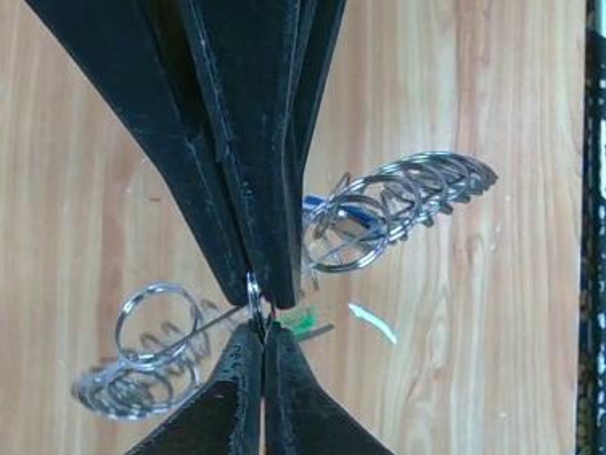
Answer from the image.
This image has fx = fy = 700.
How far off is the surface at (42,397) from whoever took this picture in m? 0.408 m.
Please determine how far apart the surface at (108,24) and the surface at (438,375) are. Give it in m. 0.324 m.
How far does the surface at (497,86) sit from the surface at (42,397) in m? 0.322 m.
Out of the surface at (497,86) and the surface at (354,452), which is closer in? The surface at (354,452).
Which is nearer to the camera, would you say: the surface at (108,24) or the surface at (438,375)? The surface at (108,24).
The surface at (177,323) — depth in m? 0.401 m.
